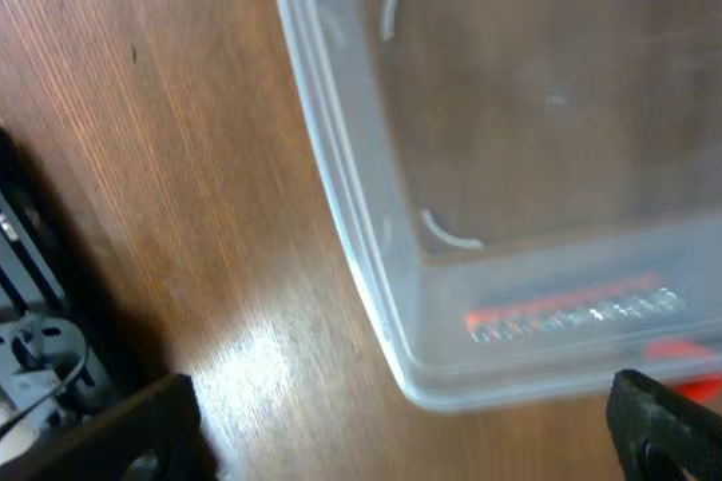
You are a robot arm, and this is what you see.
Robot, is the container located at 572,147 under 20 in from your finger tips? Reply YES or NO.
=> YES.
